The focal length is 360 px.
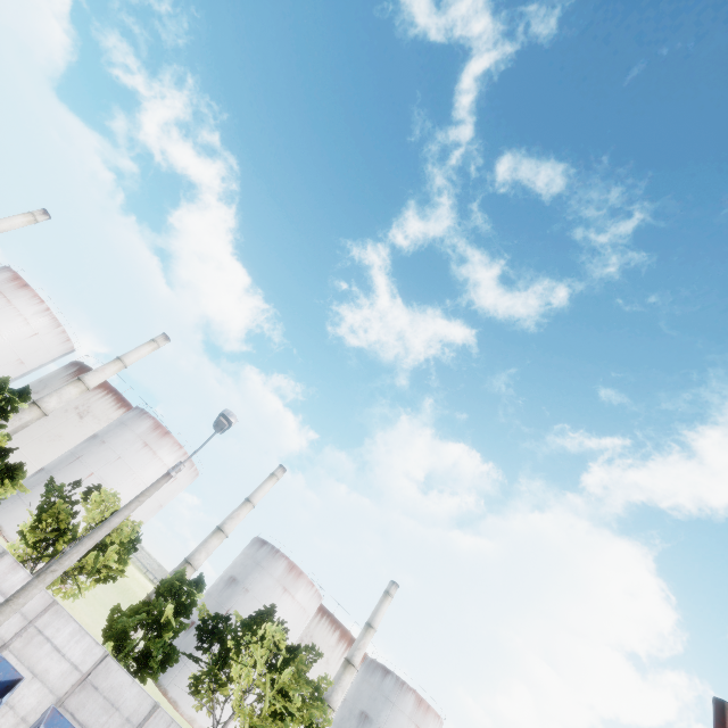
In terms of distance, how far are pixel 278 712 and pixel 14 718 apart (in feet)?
37.1

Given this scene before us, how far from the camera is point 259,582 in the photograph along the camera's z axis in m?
45.5

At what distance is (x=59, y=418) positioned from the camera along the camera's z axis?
237 feet

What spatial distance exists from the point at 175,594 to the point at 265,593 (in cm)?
2781

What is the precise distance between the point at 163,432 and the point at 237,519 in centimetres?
1470

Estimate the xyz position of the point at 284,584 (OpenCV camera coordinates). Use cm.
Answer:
(-1000, 2783, 4603)

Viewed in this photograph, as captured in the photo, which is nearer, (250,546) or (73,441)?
(250,546)

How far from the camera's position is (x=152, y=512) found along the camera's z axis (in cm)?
4588

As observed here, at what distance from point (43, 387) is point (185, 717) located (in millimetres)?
70761

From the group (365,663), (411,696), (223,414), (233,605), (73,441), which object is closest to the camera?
(223,414)

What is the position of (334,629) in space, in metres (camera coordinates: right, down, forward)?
(-6.37, 58.28, 79.88)

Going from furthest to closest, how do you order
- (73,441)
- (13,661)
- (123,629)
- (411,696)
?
(73,441)
(411,696)
(123,629)
(13,661)

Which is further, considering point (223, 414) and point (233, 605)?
point (233, 605)

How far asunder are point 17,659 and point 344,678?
143 ft

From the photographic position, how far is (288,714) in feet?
62.2

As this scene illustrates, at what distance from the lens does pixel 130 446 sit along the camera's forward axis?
43906mm

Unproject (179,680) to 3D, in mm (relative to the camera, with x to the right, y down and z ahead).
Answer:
(-19551, 33507, 38500)

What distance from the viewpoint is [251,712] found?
19.8 metres

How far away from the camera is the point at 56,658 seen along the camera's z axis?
14.7 meters

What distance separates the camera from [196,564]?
143ft

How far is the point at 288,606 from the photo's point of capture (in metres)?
45.3

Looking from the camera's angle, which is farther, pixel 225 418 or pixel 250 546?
pixel 250 546

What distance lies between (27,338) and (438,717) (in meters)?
72.4
